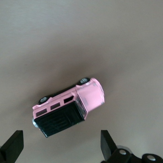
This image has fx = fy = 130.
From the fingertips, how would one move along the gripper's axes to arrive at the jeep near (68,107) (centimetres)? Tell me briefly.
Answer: That's 0.6 cm right, 2.2 cm up and 4.0 cm forward.
